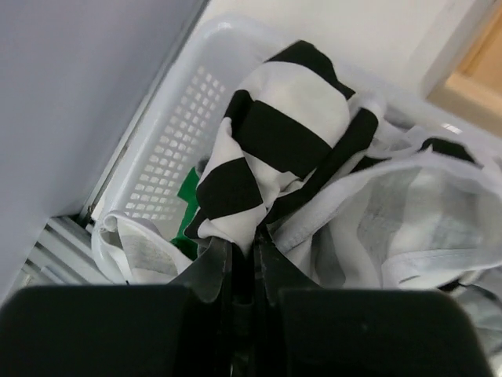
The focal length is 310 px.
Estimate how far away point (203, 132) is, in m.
0.354
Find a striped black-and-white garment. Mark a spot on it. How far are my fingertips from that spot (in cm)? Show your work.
Where the fingertips would meet: at (248, 231), depth ≈ 14.9 cm
Striped black-and-white garment: at (290, 129), depth ≈ 12.6 cm
Forward = object depth − fingertip depth = 12.6 − 14.9 = -2.3 cm
Right of the fingertips ≈ 1.8 cm
Down from the fingertips ≈ -4.5 cm
Straight-line distance = √(forward² + right² + down²) = √((-2.3)² + 1.8² + (-4.5)²) = 5.4 cm
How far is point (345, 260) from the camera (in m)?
0.155
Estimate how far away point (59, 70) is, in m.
0.304
